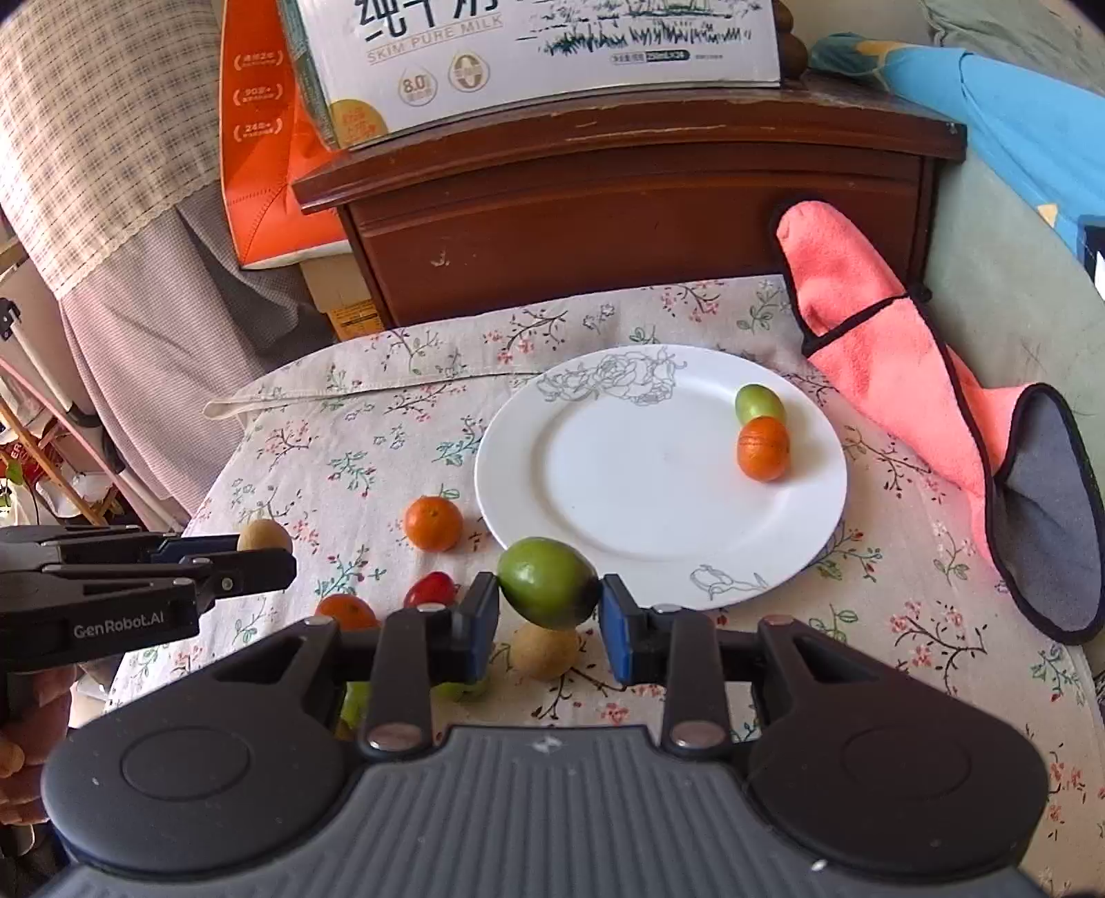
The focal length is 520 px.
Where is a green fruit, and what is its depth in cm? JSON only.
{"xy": [550, 584], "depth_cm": 13.7}
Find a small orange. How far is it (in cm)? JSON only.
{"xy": [431, 522], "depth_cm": 25.6}
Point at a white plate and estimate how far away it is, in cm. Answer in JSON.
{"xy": [608, 456], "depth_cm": 29.1}
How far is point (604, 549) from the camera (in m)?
0.24
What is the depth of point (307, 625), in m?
0.08
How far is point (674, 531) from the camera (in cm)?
24.6
